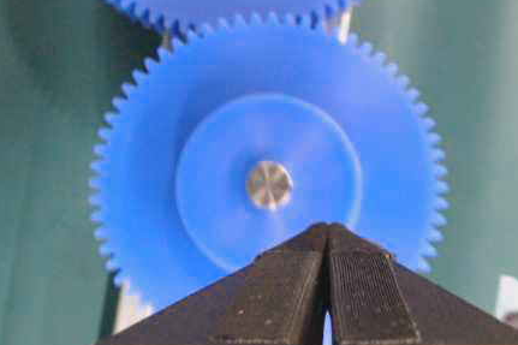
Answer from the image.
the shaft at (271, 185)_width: 1.2 cm
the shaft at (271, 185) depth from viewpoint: 20.3 cm
